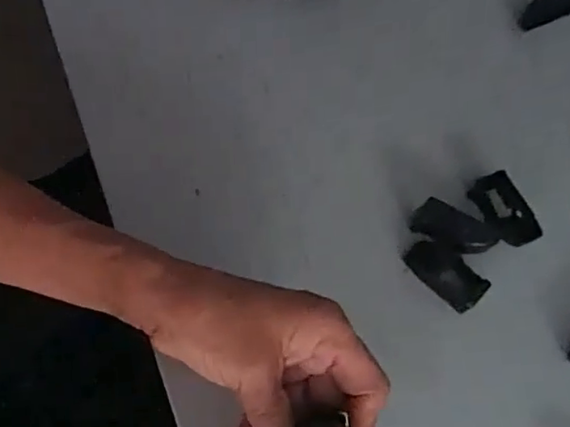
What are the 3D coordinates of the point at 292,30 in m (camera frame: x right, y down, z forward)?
(0.003, -0.126, 0.448)

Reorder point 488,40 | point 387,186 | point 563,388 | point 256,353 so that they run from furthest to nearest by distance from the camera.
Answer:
point 488,40 → point 387,186 → point 563,388 → point 256,353

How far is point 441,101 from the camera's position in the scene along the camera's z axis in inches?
17.59

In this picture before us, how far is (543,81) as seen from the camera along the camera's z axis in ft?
1.51

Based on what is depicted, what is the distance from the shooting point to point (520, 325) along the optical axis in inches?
15.08

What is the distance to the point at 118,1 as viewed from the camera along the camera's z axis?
1.492ft

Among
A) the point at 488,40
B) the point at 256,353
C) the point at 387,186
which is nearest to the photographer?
the point at 256,353

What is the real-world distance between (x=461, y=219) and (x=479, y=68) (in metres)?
0.13

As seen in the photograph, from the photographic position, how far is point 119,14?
0.45m

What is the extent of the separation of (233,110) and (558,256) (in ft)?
0.76

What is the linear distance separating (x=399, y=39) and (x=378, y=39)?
0.01 metres

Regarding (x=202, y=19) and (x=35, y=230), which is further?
(x=202, y=19)

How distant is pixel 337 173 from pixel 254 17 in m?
0.13

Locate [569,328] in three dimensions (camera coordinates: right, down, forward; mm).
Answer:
(172, 72, 384)

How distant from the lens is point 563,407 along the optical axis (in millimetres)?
364

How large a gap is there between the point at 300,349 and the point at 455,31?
28.9cm

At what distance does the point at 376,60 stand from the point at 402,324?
187mm

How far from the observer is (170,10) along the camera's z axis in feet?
1.48

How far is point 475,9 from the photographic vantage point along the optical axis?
47.2 centimetres

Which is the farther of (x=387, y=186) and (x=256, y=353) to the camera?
(x=387, y=186)

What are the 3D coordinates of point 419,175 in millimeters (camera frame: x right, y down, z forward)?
(87, -23, 422)

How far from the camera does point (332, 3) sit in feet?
1.49

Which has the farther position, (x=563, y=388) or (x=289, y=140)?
(x=289, y=140)
